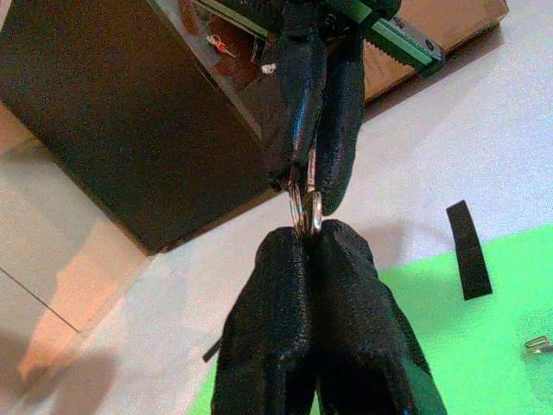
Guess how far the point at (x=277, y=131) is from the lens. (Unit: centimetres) The depth is 9.6 centimetres.
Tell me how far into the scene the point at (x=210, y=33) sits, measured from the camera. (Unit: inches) I'd estimate 26.3 inches.
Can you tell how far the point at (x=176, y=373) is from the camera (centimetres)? It's 38.8 centimetres away.
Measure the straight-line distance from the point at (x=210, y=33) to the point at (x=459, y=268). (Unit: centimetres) It comes to 61.2 centimetres.
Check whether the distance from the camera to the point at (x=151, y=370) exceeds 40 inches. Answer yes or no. No.
